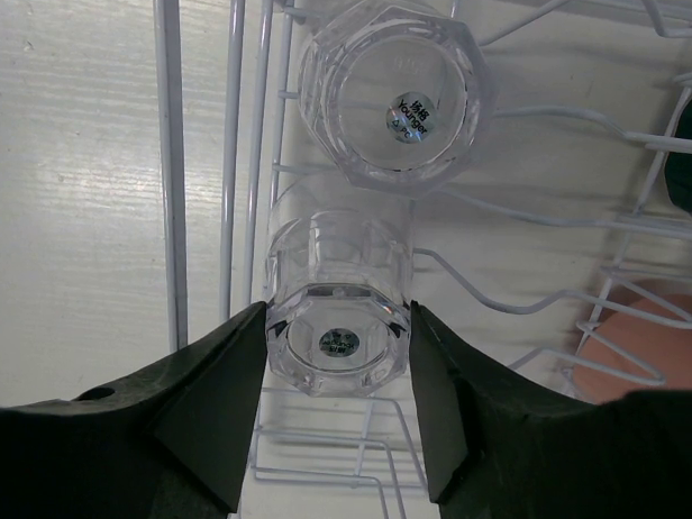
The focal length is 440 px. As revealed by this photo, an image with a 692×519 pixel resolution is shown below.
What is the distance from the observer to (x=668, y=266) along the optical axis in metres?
0.242

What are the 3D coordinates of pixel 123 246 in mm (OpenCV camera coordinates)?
(-112, -6, 221)

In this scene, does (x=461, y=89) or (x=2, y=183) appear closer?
(x=461, y=89)

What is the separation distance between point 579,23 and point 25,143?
25.1cm

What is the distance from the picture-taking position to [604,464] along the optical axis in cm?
3.3

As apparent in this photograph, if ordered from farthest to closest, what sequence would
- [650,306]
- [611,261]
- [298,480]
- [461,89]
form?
1. [298,480]
2. [611,261]
3. [650,306]
4. [461,89]

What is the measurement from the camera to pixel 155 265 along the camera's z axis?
22.7 cm

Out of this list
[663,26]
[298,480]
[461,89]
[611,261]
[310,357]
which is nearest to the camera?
[461,89]

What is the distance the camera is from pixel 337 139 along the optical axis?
0.381ft

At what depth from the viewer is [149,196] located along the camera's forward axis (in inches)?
8.32

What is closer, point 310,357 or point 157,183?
point 310,357

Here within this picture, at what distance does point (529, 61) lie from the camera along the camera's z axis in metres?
0.194

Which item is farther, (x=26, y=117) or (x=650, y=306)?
(x=650, y=306)

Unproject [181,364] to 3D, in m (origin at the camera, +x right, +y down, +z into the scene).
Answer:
(-0.034, 0.022, 0.093)

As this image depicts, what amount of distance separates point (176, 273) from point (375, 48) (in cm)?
16.4

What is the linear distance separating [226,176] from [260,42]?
6.1 cm

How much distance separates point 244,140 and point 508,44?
12.5 cm

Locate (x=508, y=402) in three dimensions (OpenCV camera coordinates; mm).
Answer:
(25, 22, 68)

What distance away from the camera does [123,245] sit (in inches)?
8.70

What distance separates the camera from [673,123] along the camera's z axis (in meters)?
0.198

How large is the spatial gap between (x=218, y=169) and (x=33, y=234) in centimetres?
9.8

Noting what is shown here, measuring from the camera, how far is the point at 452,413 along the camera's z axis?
0.069 m

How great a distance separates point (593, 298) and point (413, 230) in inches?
4.42
